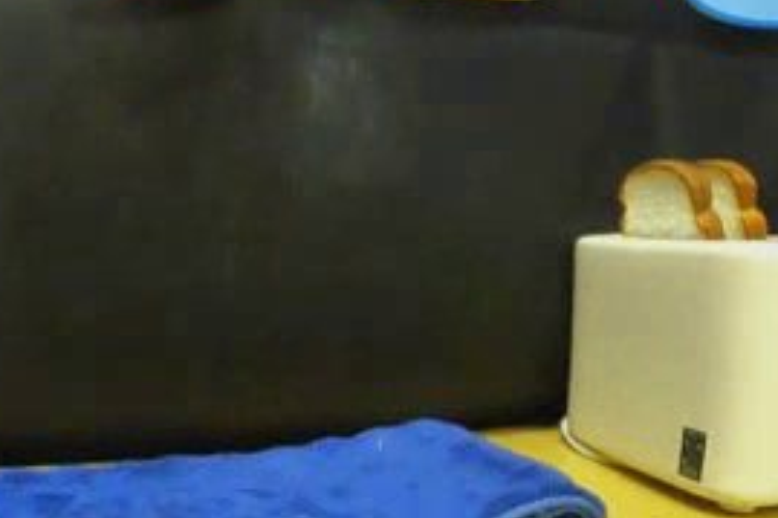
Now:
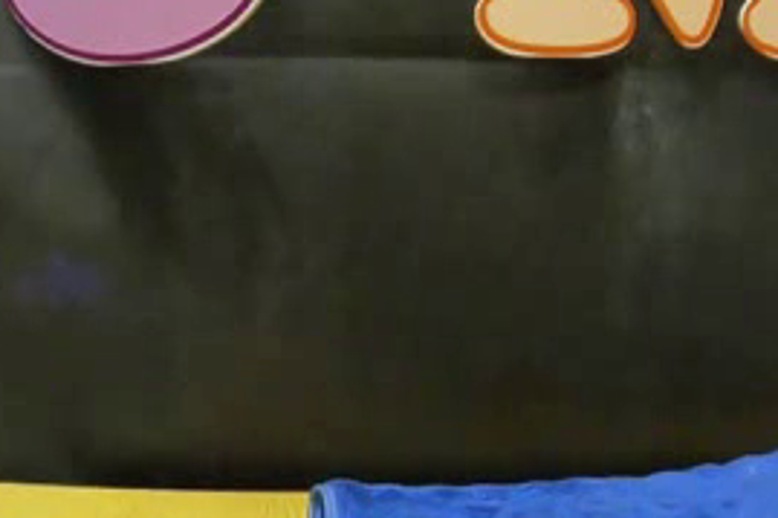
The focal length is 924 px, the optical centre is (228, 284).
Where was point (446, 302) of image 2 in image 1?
[22, 257]
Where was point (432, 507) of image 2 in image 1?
out of view
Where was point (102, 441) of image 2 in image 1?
out of view
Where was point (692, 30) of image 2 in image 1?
out of view
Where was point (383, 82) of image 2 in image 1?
out of view
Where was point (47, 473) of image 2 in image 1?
out of view
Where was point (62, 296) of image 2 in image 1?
out of view
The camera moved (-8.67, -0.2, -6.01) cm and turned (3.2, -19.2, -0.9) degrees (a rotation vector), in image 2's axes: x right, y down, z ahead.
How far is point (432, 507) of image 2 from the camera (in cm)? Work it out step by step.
Match in image 1: out of view, so can't triangulate
Depth ≈ 51.7 cm
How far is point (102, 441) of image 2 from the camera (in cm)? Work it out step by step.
Match in image 1: out of view, so can't triangulate
Depth ≈ 68.3 cm
